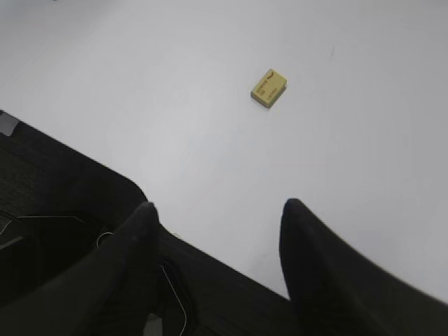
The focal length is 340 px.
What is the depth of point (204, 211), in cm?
30.7
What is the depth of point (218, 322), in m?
0.917
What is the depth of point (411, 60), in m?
0.353
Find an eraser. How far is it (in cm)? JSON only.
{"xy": [269, 87], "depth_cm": 33.0}
